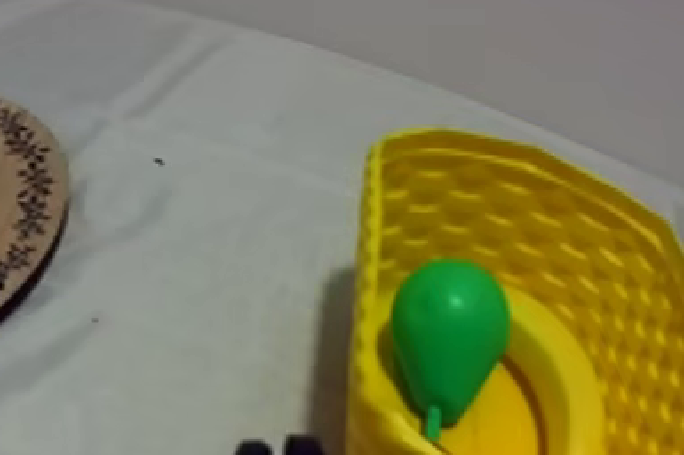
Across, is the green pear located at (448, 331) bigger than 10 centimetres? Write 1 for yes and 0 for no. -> 0
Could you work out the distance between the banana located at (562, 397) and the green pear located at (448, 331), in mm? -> 82 millimetres.
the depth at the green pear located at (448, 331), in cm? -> 31.4 centimetres.
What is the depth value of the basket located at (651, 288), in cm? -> 34.3 centimetres.
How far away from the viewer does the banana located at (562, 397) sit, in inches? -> 13.5 inches.
